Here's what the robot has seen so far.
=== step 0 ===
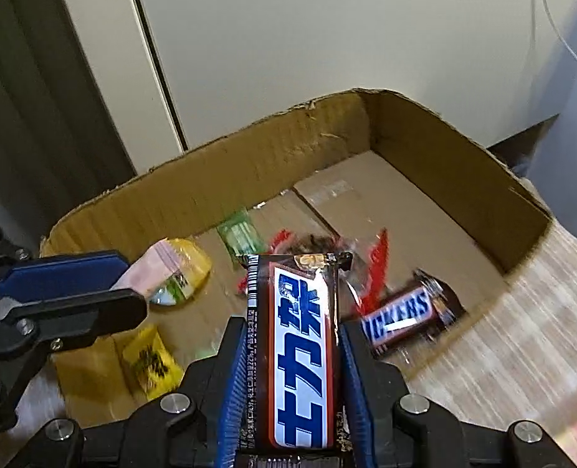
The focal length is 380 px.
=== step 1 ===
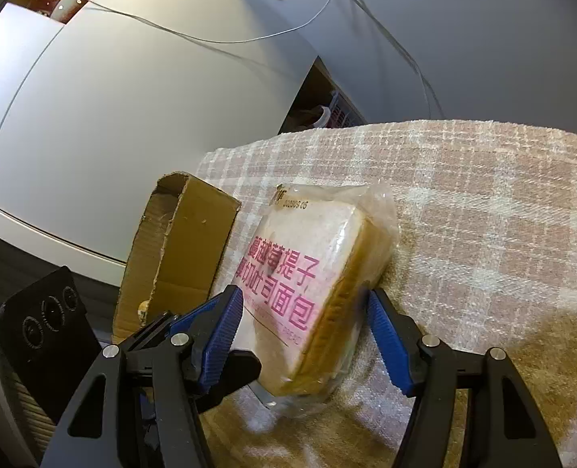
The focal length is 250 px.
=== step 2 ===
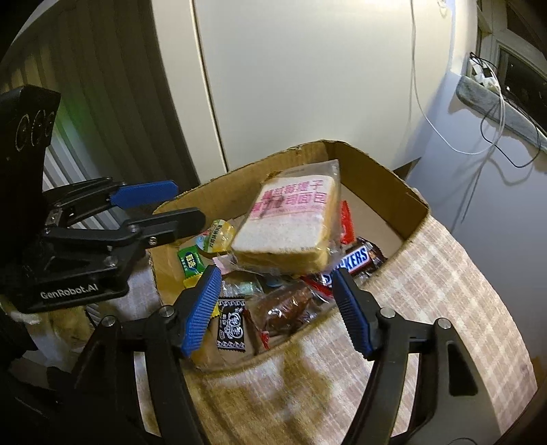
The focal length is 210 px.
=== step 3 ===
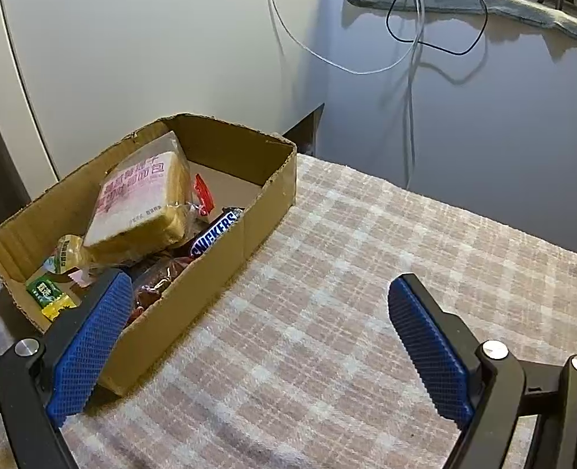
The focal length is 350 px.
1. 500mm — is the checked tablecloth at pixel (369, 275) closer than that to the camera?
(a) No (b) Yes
(b) Yes
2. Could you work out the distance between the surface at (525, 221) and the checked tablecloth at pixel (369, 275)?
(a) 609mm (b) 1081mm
(a) 609mm
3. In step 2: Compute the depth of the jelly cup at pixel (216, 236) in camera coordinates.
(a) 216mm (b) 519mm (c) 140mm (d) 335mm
(a) 216mm
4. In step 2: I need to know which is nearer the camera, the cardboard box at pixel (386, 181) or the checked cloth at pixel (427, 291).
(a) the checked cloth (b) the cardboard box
(a) the checked cloth
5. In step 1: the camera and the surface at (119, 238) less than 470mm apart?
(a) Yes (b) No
(a) Yes
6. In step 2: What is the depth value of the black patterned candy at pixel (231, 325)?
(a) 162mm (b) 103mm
(a) 162mm
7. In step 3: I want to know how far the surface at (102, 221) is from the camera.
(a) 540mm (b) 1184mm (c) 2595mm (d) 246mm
(d) 246mm
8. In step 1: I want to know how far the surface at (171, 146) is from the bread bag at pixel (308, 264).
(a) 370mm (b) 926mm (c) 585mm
(a) 370mm
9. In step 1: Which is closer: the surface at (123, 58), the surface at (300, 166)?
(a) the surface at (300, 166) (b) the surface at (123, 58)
(a) the surface at (300, 166)
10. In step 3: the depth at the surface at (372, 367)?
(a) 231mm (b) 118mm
(a) 231mm
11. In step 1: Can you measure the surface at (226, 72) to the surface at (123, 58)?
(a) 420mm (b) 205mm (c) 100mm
(b) 205mm
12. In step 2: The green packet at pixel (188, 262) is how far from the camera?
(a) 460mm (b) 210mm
(b) 210mm
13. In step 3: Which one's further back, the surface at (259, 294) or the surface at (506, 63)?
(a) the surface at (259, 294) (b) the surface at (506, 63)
(b) the surface at (506, 63)
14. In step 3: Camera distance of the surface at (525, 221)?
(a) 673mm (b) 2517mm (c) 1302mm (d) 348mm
(a) 673mm
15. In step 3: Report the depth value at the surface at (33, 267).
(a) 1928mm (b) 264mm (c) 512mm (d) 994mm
(b) 264mm
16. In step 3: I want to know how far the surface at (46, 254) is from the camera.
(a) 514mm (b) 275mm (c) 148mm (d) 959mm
(b) 275mm
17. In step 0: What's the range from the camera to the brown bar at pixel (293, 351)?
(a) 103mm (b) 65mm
(a) 103mm
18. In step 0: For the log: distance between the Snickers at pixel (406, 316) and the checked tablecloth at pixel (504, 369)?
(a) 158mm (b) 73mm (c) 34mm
(b) 73mm
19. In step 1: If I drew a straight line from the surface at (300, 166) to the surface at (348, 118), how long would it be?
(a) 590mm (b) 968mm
(a) 590mm
